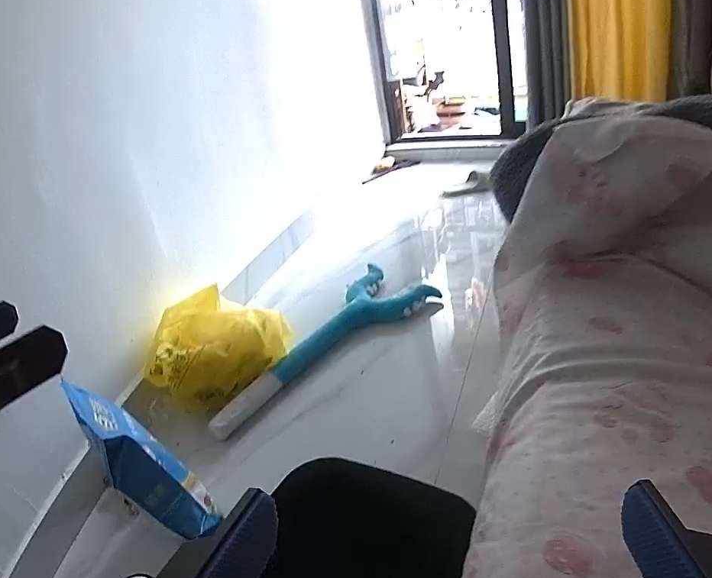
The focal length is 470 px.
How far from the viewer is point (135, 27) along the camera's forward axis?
906 millimetres

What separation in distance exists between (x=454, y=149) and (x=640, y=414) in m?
2.13

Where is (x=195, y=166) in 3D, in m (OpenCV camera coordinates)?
(-0.434, -0.331, 1.172)

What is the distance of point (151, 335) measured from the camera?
1059 mm

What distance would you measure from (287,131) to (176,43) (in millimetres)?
582

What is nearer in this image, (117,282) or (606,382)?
(606,382)

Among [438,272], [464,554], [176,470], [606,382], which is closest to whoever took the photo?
[606,382]

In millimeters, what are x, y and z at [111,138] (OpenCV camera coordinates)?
(-557, -347, 913)

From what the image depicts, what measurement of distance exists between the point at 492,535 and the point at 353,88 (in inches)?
81.33

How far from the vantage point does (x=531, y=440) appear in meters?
0.26

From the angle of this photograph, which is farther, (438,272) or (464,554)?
(438,272)

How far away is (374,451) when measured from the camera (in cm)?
81.3

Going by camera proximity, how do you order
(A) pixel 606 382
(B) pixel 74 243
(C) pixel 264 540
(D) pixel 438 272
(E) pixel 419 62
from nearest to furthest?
1. (C) pixel 264 540
2. (A) pixel 606 382
3. (B) pixel 74 243
4. (D) pixel 438 272
5. (E) pixel 419 62

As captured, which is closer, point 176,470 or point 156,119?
point 176,470

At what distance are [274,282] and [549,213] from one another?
117.2cm

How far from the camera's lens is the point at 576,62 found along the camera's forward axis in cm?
157.3

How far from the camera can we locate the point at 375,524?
48.7 centimetres

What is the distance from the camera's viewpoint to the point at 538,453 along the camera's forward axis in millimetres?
247

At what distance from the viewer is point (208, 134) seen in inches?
47.67

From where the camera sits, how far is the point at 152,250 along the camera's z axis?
3.469 feet

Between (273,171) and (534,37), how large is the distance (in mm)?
1134

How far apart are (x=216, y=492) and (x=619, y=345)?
0.77 m

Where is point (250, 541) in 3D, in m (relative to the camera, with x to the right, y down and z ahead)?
(-0.026, 0.055, 0.093)
